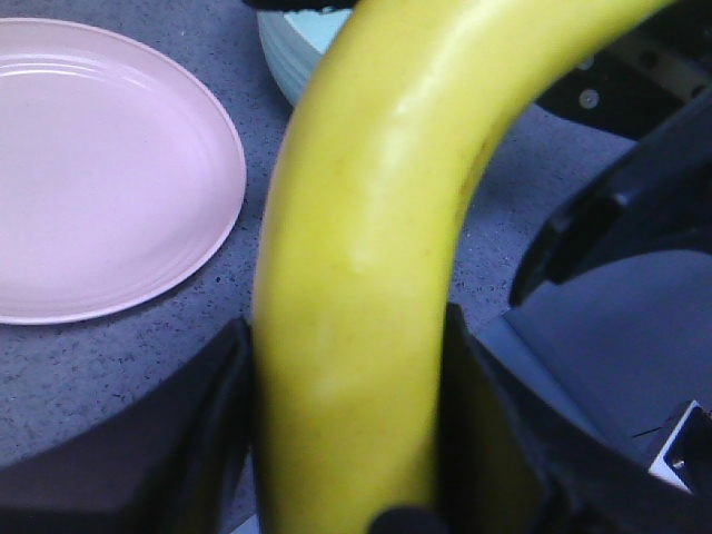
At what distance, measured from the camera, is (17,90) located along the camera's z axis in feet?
1.075

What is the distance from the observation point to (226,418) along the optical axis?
9.2cm

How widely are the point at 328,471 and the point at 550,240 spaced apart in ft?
0.229

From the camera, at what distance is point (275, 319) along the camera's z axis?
0.101 metres

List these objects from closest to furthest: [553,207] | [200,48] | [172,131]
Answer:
[172,131] < [200,48] < [553,207]

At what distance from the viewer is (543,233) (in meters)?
0.127

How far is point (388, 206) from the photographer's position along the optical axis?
98 mm

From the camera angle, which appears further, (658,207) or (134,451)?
(658,207)

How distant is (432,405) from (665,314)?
3.937 ft

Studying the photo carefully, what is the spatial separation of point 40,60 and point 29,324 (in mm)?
170

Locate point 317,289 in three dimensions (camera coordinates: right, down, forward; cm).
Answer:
(-0.7, 0.8, 9.8)

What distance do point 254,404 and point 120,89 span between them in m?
0.305

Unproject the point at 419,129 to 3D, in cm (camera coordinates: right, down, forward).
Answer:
(1.1, -2.0, 9.8)

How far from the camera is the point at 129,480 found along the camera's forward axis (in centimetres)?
6.3

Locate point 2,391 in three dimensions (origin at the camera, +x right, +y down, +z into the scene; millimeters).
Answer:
(-160, 67, 248)

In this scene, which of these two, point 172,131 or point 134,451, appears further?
point 172,131

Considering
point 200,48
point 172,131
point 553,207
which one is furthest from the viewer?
point 553,207

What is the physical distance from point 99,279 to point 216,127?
12.2 cm

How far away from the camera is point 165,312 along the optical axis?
292mm

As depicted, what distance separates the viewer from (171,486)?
0.230ft

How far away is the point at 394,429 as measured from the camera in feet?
0.327

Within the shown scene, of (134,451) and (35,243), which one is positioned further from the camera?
(35,243)

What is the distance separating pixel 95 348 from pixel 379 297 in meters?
0.223
